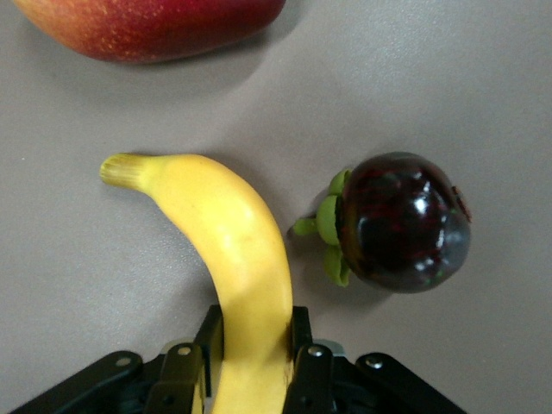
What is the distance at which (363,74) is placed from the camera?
17.7 centimetres

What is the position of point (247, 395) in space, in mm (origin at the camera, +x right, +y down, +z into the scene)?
(-13, 78, 141)

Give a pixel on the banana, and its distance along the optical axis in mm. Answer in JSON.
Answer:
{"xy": [237, 259], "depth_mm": 136}

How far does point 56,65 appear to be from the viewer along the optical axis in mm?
174

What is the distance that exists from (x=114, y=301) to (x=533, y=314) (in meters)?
0.23

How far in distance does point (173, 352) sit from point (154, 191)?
0.224ft

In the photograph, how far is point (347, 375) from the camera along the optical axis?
11.1 cm

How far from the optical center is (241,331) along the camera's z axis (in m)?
0.14

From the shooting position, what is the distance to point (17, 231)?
17.8 centimetres

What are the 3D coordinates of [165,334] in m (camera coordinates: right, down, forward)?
(-0.062, 0.067, 0.181)

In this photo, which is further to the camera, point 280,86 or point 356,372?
point 280,86

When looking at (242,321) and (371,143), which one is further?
(371,143)

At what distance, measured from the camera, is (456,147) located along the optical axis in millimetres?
179

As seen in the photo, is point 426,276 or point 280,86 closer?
point 426,276

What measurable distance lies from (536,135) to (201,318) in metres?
0.21

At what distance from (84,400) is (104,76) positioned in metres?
0.15

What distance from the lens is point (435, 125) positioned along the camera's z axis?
0.18 meters

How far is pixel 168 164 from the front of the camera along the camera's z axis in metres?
0.15
